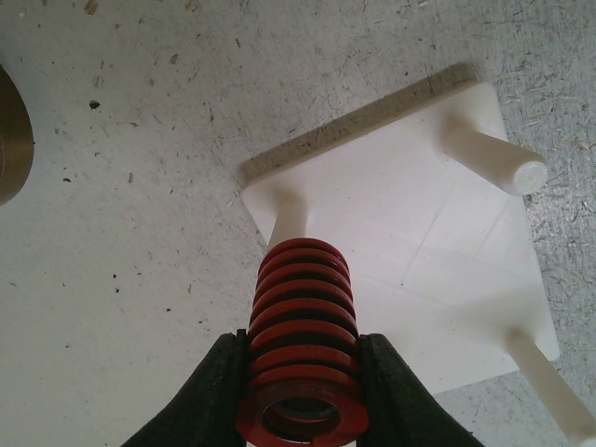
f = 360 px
Prompt: Please report the distance between the lens and the surface at (326, 74).
1: 16.3 cm
2: 24.6 cm
Response: 1

Prompt: Please report the distance between the lens and the surface at (87, 386).
1: 25.1 cm
2: 15.7 cm
Response: 1

Prompt: Please report the distance between the lens and the surface at (186, 72).
1: 16.6 cm
2: 10.5 cm
Response: 1

Prompt: Please report the distance between the lens and the surface at (474, 370).
1: 89.2 cm
2: 10.0 cm
3: 43.0 cm
4: 20.7 cm
Response: 4

Prompt: Please report the distance between the lens and the surface at (364, 220).
1: 31.3 cm
2: 17.7 cm
3: 55.6 cm
Response: 2

Prompt: Please report the distance between the lens and the surface at (356, 247).
1: 18.3 cm
2: 10.6 cm
Response: 1

Prompt: Q: distance between the surface at (186, 72) and the surface at (356, 247)?
1: 6.9 cm
2: 4.1 cm
3: 19.2 cm
4: 11.5 cm
Response: 4

